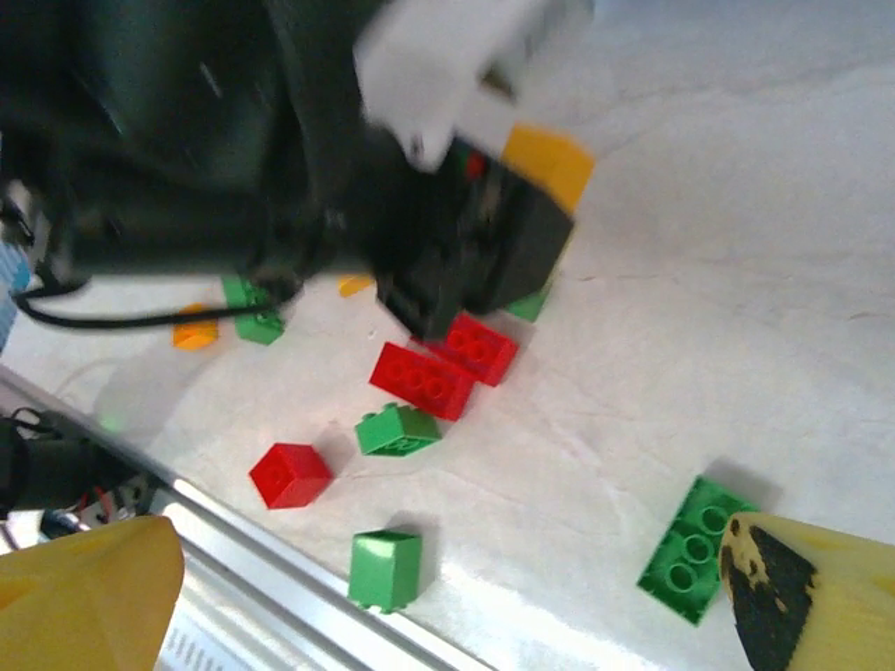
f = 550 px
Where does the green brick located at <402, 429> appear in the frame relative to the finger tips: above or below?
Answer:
above
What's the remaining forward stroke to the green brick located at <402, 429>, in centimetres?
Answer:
19.7
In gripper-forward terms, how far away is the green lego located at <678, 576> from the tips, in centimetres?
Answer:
12.1
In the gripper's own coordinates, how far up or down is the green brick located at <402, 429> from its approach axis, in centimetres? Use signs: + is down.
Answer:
11.8
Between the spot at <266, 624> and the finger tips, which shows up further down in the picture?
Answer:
the spot at <266, 624>
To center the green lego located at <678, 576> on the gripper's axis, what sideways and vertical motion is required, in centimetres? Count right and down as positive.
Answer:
(11.4, 15.1)
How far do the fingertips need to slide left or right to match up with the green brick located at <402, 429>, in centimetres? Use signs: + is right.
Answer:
-2.5
